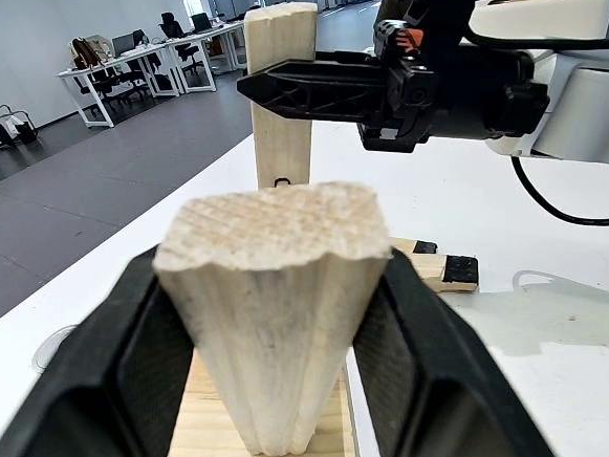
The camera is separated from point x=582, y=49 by 167 mm.
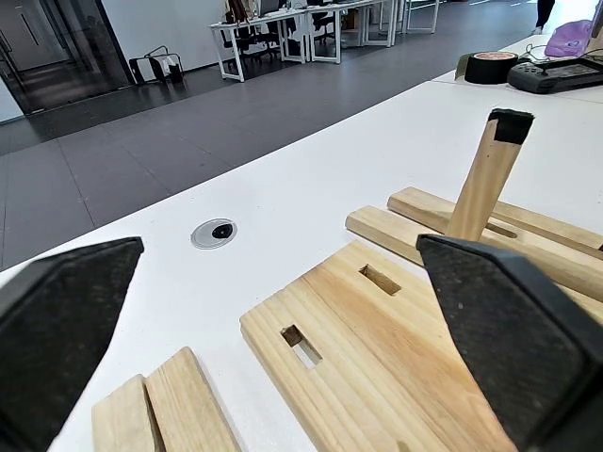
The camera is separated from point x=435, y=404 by 174 mm.
